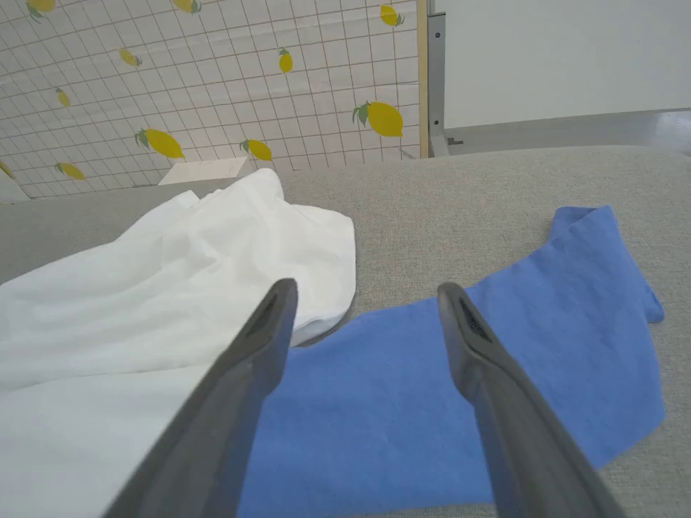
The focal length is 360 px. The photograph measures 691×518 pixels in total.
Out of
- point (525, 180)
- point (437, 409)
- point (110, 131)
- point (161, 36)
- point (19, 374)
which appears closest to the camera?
point (437, 409)

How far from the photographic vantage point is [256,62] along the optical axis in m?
0.787

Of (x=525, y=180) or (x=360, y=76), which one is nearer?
(x=525, y=180)

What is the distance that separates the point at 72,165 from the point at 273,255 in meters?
1.111

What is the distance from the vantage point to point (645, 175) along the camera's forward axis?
320 millimetres

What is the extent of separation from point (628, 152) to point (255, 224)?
37.9 centimetres

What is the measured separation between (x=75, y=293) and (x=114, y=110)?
84.7 cm

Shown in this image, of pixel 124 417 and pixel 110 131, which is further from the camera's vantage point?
pixel 110 131

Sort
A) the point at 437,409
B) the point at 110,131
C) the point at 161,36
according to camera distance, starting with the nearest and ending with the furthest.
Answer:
the point at 437,409
the point at 161,36
the point at 110,131

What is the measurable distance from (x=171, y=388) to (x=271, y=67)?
2.508ft

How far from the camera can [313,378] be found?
20.1 cm

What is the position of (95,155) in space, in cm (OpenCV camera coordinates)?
(-71.5, -29.6, 101.4)

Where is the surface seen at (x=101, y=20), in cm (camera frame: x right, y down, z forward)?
(-53.1, -51.9, 75.6)

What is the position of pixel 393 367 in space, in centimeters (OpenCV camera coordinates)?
(2.7, 6.2, 20.2)

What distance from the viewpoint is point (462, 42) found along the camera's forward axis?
0.820 meters

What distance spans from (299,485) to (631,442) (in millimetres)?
161

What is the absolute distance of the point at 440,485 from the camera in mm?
162

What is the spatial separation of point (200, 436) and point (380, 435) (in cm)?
13.9

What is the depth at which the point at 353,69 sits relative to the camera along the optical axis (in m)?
0.774

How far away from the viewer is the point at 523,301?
0.218 metres

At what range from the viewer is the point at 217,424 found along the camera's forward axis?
2.52 inches

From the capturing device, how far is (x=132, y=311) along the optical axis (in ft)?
0.848

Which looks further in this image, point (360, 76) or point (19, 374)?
point (360, 76)
